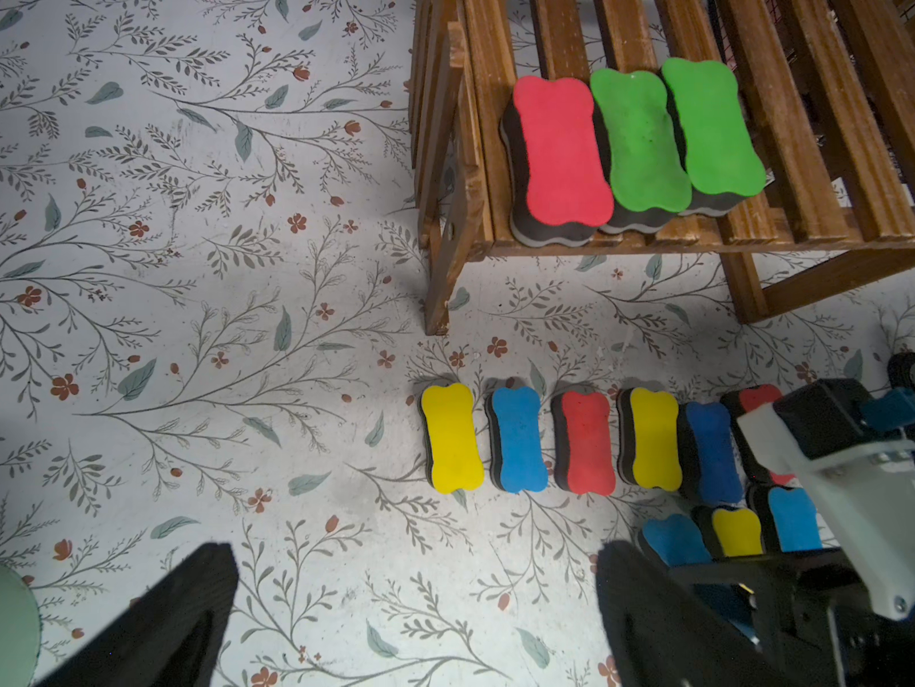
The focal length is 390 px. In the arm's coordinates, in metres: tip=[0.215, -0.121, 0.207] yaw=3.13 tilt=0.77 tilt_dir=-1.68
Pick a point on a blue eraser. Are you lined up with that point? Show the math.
Blue eraser: at (518, 470)
Where the gripper would land, going straight down: (384, 498)
Error right in the picture ≈ 0.097 m
Error up in the picture ≈ 0.018 m
Picture right, in the arm's axes = (cos(yaw), sin(yaw)) = (cos(3.13), sin(3.13)) = (-1.000, 0.012)
Picture up, in the arm's axes = (-sin(yaw), cos(yaw)) = (-0.012, -1.000)
Move = error right * picture right + error up * picture up = 0.097 * (-1.000, 0.012) + 0.018 * (-0.012, -1.000) = (-0.097, -0.017) m
Goal = tip + move = (0.215, -0.121) + (-0.097, -0.017) = (0.118, -0.138) m
Distance to move = sqrt((-0.097)^2 + (-0.017)^2) = 0.098 m
Lined up (within 0.02 m)? 0.098 >= 0.02, so no
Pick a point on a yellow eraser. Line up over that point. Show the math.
Yellow eraser: at (446, 402)
Where the gripper would land, going straight down: (384, 498)
Error right in the picture ≈ 0.044 m
Error up in the picture ≈ 0.064 m
Picture right, in the arm's axes = (cos(yaw), sin(yaw)) = (cos(3.13), sin(3.13)) = (-1.000, 0.012)
Picture up, in the arm's axes = (-sin(yaw), cos(yaw)) = (-0.012, -1.000)
Move = error right * picture right + error up * picture up = 0.044 * (-1.000, 0.012) + 0.064 * (-0.012, -1.000) = (-0.045, -0.063) m
Goal = tip + move = (0.215, -0.121) + (-0.045, -0.063) = (0.170, -0.184) m
Distance to move = sqrt((-0.045)^2 + (-0.063)^2) = 0.077 m
Lined up before the move (within 0.02 m)? 0.077 >= 0.02, so no
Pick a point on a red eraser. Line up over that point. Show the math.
Red eraser: at (568, 187)
Where the gripper would land, going straight down: (384, 498)
Error right in the picture ≈ 0.069 m
Error up in the picture ≈ 0.125 m
Picture right, in the arm's axes = (cos(yaw), sin(yaw)) = (cos(3.13), sin(3.13)) = (-1.000, 0.012)
Picture up, in the arm's axes = (-sin(yaw), cos(yaw)) = (-0.012, -1.000)
Move = error right * picture right + error up * picture up = 0.069 * (-1.000, 0.012) + 0.125 * (-0.012, -1.000) = (-0.071, -0.124) m
Goal = tip + move = (0.215, -0.121) + (-0.071, -0.124) = (0.144, -0.245) m
Distance to move = sqrt((-0.071)^2 + (-0.124)^2) = 0.143 m
Lined up before the move (within 0.02 m)? 0.143 >= 0.02, so no
